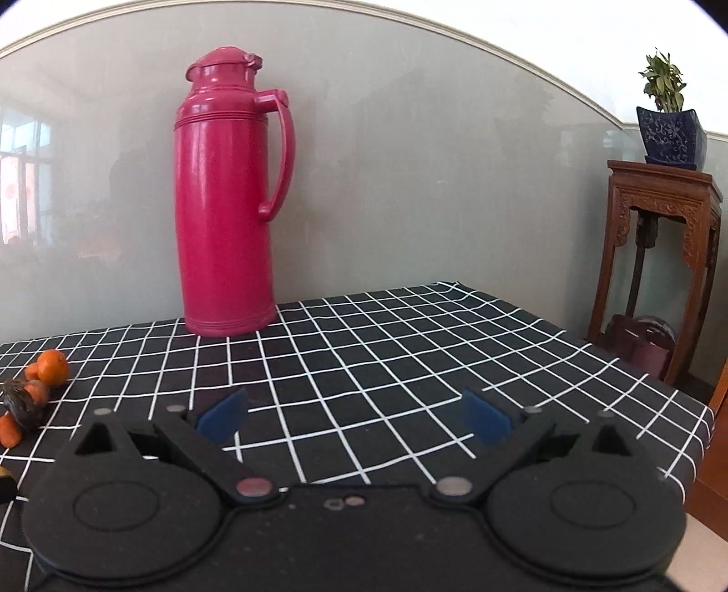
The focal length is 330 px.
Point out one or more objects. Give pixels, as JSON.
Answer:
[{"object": "potted plant", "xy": [669, 123]}, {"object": "wooden stand", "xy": [662, 185]}]

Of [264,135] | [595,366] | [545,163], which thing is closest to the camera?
[595,366]

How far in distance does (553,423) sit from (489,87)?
0.764m

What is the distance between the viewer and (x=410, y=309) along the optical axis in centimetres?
51.1

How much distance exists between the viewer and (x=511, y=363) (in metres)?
0.346

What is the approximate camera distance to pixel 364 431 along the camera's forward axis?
0.819ft

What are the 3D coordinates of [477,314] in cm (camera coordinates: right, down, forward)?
(18.2, 0.9, 48.5)

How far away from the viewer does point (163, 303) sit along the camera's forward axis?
47.8cm

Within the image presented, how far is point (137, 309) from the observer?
46.3 centimetres

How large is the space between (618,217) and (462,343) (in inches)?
26.75

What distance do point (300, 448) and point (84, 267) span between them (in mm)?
463

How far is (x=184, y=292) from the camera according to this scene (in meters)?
0.421

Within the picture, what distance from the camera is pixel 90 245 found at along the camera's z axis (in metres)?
0.405

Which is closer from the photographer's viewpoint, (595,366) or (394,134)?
(595,366)

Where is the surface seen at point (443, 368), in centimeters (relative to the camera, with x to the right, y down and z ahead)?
(9.1, 6.2, 34.2)

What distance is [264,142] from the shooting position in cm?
38.5

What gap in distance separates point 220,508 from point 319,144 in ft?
1.799

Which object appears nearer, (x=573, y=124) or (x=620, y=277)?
(x=573, y=124)
